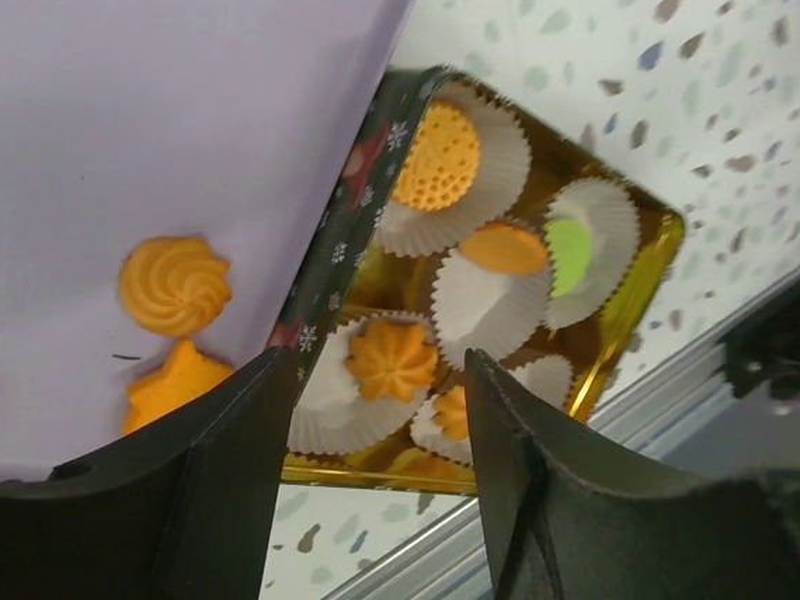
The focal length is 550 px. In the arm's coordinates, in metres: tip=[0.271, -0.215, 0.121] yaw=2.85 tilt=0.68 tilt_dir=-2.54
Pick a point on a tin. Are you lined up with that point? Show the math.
Tin: pixel (330, 264)
Where the gripper would land, going straight down: (277, 255)
Error right in the image ≈ 0.011 m
Error up in the image ≈ 0.004 m
Image right, in the arm's axes = (cos(yaw), sin(yaw)) = (cos(2.85), sin(2.85)) = (-0.958, 0.287)
Image up, in the arm's axes = (-sin(yaw), cos(yaw)) = (-0.287, -0.958)
Move = error right × image right + error up × image up = 0.011 × (-0.958, 0.287) + 0.004 × (-0.287, -0.958) = (-0.012, -0.001) m
Target = tip + move = (0.271, -0.215) + (-0.012, -0.001) = (0.259, -0.216) m
Length of the move = √((-0.012)² + (-0.001)²) = 0.012 m
Lined up (within 0.02 m)? 0.012 < 0.02, so yes
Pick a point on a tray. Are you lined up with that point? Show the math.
Tray: pixel (162, 66)
Where the gripper would land, going straight down: (277, 255)
Error right in the image ≈ -0.037 m
Error up in the image ≈ 0.075 m
Image right, in the arm's axes = (cos(yaw), sin(yaw)) = (cos(2.85), sin(2.85)) = (-0.958, 0.287)
Image up, in the arm's axes = (-sin(yaw), cos(yaw)) = (-0.287, -0.958)
Move = error right × image right + error up × image up = -0.037 × (-0.958, 0.287) + 0.075 × (-0.287, -0.958) = (0.014, -0.082) m
Target = tip + move = (0.271, -0.215) + (0.014, -0.082) = (0.285, -0.297) m
Length of the move = √(0.014² + (-0.082)²) = 0.083 m
Lined up (within 0.02 m)? 0.083 ≥ 0.02, so no
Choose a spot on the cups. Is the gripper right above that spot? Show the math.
Cups: pixel (476, 307)
Where the gripper would land, going straight down: (277, 255)
Error right in the image ≈ 0.097 m
Error up in the image ≈ -0.038 m
Image right, in the arm's axes = (cos(yaw), sin(yaw)) = (cos(2.85), sin(2.85)) = (-0.958, 0.287)
Image up, in the arm's axes = (-sin(yaw), cos(yaw)) = (-0.287, -0.958)
Move = error right × image right + error up × image up = 0.097 × (-0.958, 0.287) + (-0.038) × (-0.287, -0.958) = (-0.082, 0.064) m
Target = tip + move = (0.271, -0.215) + (-0.082, 0.064) = (0.189, -0.151) m
Length of the move = √((-0.082)² + 0.064²) = 0.104 m
Lined up (within 0.02 m)? 0.104 ≥ 0.02, so no
